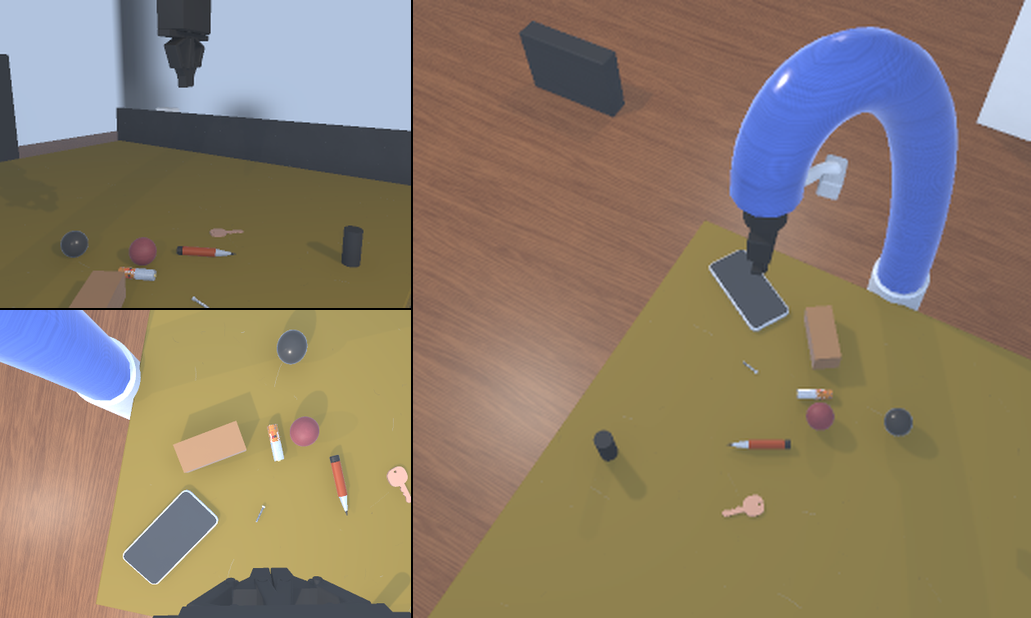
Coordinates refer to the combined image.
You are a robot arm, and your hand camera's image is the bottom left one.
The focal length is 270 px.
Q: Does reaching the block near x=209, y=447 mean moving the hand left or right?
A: Left
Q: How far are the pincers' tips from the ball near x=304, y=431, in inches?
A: Approx. 9.9 in
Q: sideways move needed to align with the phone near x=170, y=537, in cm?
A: Left: 12.6 cm
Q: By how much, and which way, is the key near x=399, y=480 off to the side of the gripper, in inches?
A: Right: 8.3 in
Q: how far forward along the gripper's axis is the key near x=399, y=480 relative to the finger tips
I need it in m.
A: Approx. 0.261 m
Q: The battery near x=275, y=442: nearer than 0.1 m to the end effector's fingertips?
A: Nope
